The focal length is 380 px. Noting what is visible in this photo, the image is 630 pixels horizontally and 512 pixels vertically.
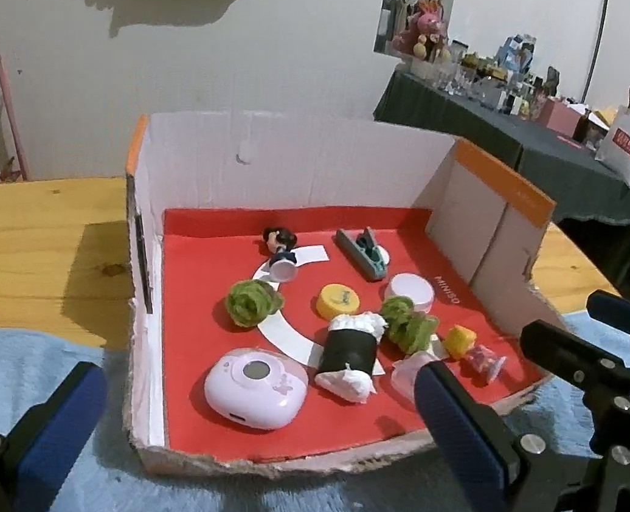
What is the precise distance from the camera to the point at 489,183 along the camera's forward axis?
0.290 meters

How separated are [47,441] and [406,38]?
1430 millimetres

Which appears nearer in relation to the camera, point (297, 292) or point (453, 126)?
point (297, 292)

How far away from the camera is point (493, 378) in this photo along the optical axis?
22.2cm

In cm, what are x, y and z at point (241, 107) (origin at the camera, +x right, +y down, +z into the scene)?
(-23.7, -49.9, 116.7)

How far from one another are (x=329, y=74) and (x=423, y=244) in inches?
40.42

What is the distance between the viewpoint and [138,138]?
0.626 feet

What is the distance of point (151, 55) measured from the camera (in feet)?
3.158

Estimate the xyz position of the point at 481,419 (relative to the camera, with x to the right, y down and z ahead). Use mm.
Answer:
(42, 39, 78)

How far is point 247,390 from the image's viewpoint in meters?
0.168

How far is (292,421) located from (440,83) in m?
1.201

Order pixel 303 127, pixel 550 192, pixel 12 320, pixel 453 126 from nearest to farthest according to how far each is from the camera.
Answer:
pixel 12 320
pixel 303 127
pixel 550 192
pixel 453 126

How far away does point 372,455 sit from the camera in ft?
0.477

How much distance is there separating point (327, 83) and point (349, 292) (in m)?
1.122

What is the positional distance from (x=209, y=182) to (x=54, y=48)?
1.079 metres

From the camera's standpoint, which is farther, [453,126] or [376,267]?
[453,126]

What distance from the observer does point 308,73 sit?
1.158 m

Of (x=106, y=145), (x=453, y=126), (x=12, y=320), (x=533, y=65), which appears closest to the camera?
(x=12, y=320)

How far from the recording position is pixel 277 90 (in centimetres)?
116.6

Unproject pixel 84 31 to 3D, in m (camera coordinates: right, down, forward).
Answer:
(-0.678, -0.706, 0.833)

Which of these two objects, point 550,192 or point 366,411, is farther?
point 550,192

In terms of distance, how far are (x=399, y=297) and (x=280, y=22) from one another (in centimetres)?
109.8

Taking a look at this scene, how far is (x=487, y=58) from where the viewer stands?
1183 mm
